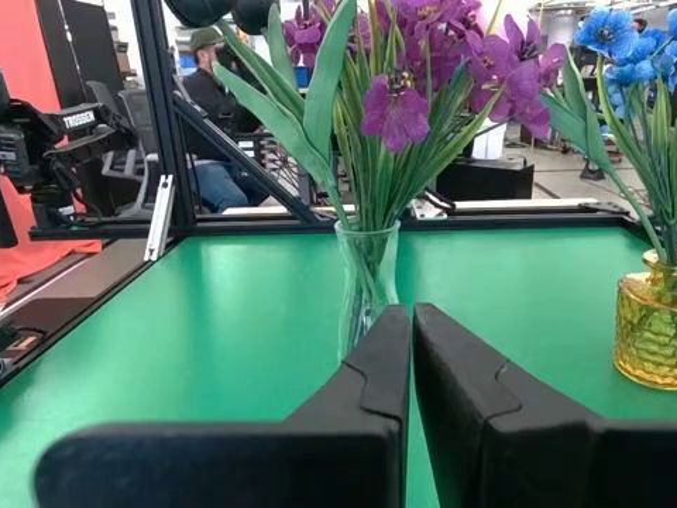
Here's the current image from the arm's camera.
The estimated depth of the spot at <329, 466> from the camera is 3.4 cm.
Between the spot at <217, 391> and the spot at <639, 250>, the one lying at greater depth is the spot at <639, 250>.
From where the picture was taken, the spot at <103, 69> is about 367.1 cm away.
Between the spot at <522, 177> and the spot at <632, 140>, the one that comes first in depth is the spot at <632, 140>.
The distance from the spot at <217, 391> to the spot at <639, 250> is 57.7 cm.
distance from the spot at <632, 140> to the spot at <381, 199> is roughly 21.1 cm
Between the spot at <103, 69> and the spot at <329, 466>, the distance is 434.6 cm.
